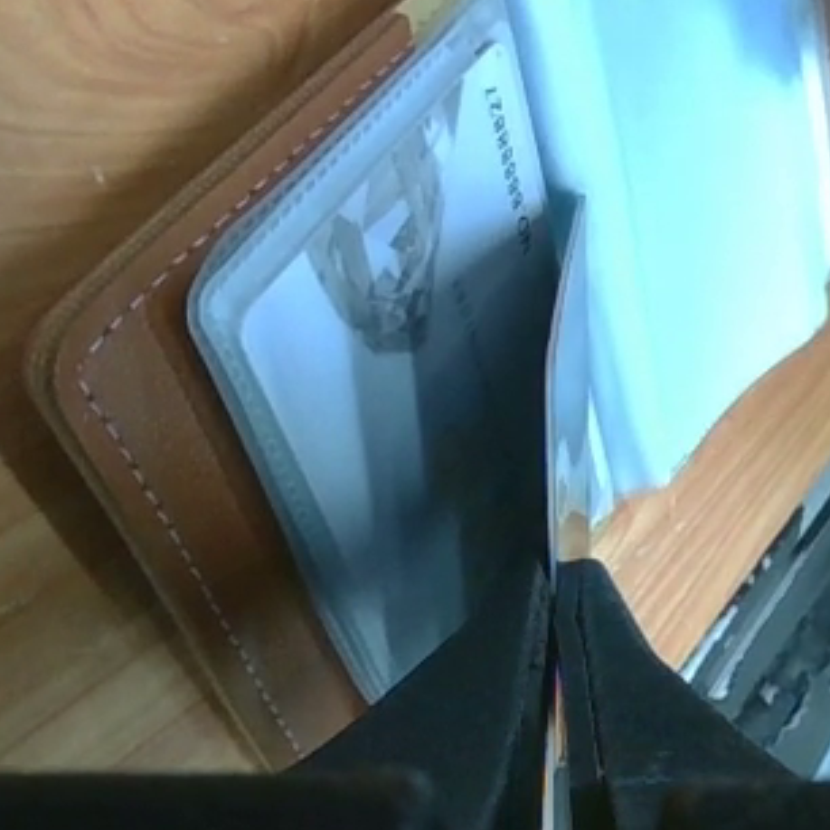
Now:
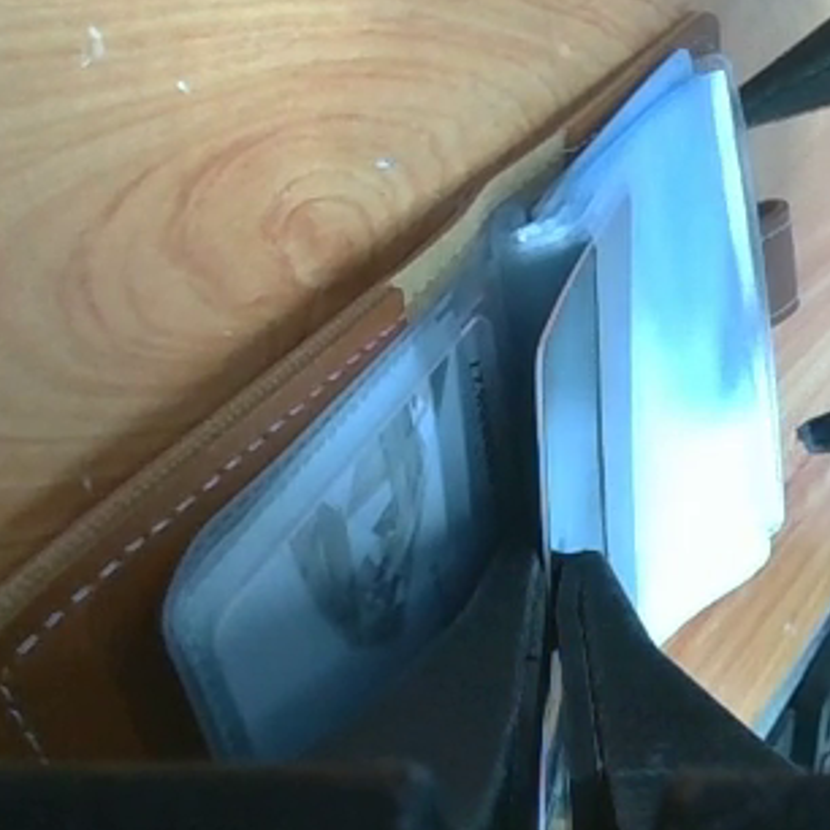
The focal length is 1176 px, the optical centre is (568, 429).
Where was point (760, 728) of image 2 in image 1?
[823, 488]
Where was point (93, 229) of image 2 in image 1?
out of view
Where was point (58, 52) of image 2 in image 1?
out of view
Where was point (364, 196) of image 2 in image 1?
out of view
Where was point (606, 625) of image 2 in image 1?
on the gripper
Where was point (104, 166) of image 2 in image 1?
out of view
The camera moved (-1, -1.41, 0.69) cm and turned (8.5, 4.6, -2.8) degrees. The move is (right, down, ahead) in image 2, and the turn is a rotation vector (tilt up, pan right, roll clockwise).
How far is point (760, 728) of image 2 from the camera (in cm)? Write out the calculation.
Same point in image 1: (823, 488)
Lens distortion: small
Corrected for the turn = (823, 488) rotated by (-8.5, -4.6, 2.8) degrees = (722, 674)
Shift in y = 674 - 728 = -54 px
Pixels from centre = 674 - 429 = 245 px
Depth = (focal length * move down - pixels from centre * move ahead) / shift = (1176 * (-1.41) - 245 * 0.69) / (-54) = (-1658.16 - 169.05) / (-54) = -1827.21 / (-54) = 33.8 cm
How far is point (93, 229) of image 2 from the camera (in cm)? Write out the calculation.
Same point in image 1: out of view, so can't triangulate
Depth ≈ 9.4 cm
